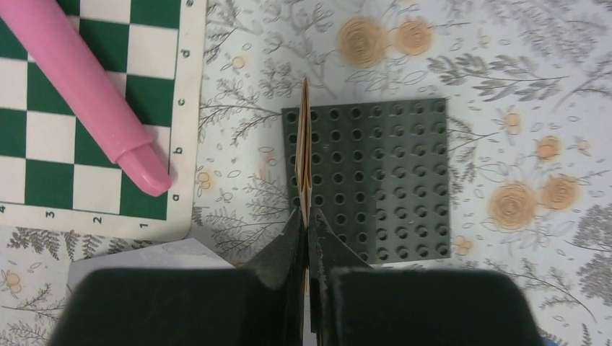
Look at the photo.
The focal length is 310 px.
> Estimate the camera's range to the surface at (444, 126). Measure in inches. Format: JSON
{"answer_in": 9.4}
> Any idea how far the surface at (594, 216) is from the surface at (118, 264) in inches? Format: JSON
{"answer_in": 15.4}
> What's the depth of the surface at (118, 264) in this frame in inches? Format: JSON
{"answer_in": 9.5}
> Please estimate how far the surface at (504, 128) lies from the surface at (484, 218). Measure in inches. Format: JSON
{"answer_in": 3.0}
> What's the depth of the surface at (594, 216) in this frame in inches? Format: JSON
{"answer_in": 10.2}
